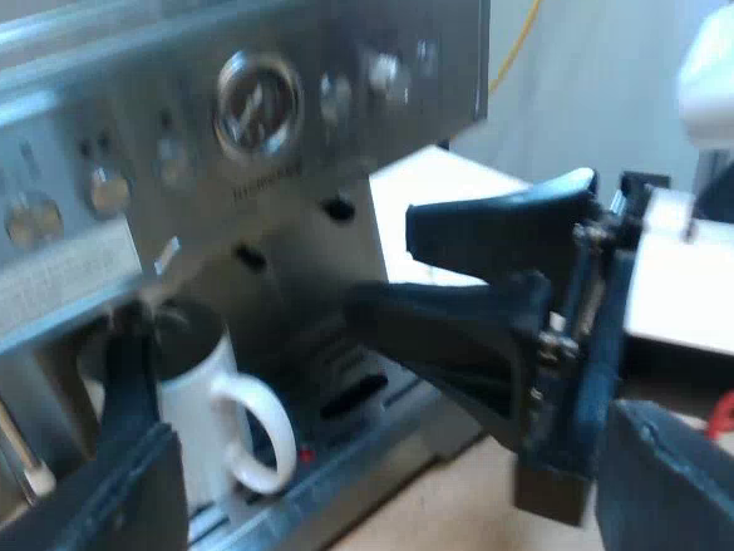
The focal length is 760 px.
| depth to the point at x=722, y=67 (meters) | 0.202 |
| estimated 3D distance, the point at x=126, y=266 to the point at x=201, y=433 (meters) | 0.132 |
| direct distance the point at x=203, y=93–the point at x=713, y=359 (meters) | 0.212 |
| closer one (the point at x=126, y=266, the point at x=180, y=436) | point at x=126, y=266 |
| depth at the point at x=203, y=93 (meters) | 0.309 |
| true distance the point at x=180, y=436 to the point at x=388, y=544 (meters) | 0.158 |
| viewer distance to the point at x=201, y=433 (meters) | 0.410 |
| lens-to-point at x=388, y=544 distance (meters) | 0.476 |
